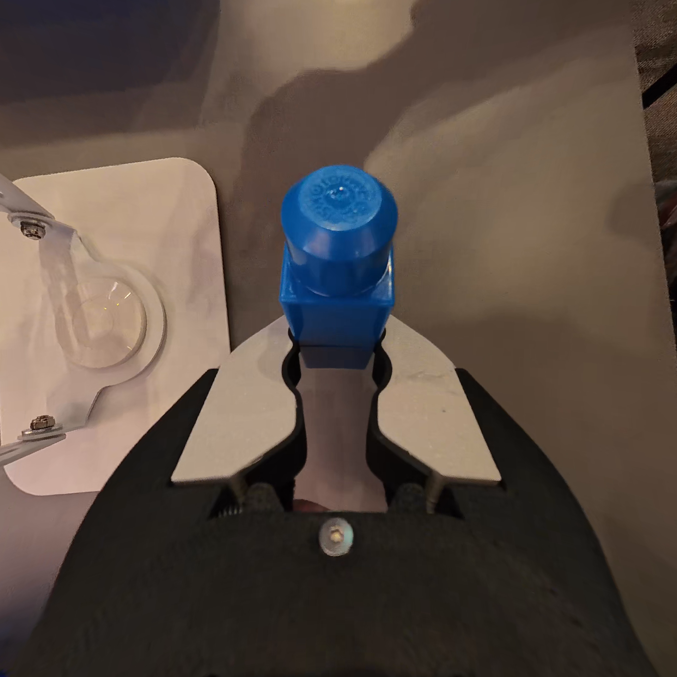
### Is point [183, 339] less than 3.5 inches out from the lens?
no

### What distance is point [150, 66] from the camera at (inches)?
~8.2 inches

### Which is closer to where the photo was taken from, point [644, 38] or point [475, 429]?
point [475, 429]

